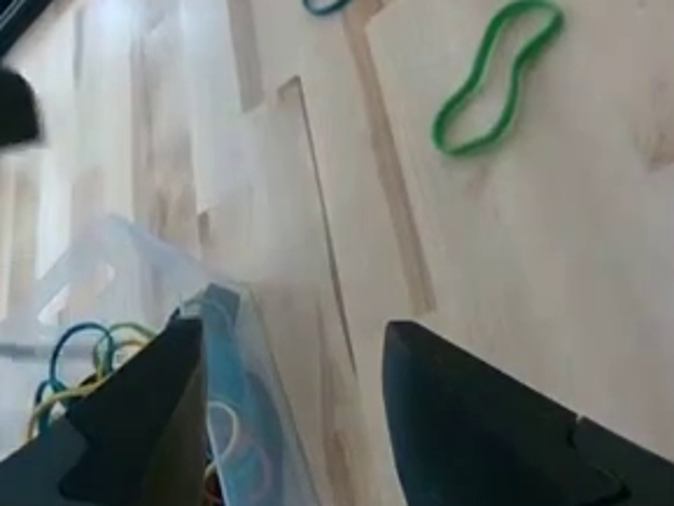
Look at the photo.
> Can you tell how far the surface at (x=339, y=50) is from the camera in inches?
15.1 inches
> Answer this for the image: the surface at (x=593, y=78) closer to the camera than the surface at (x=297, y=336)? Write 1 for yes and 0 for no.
1
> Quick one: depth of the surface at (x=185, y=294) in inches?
16.1 inches
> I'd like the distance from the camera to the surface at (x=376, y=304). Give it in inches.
12.7 inches
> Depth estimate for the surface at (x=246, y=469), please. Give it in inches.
12.2 inches
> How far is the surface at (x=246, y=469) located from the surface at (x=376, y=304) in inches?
3.4 inches
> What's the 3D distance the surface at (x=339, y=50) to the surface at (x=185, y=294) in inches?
6.1 inches
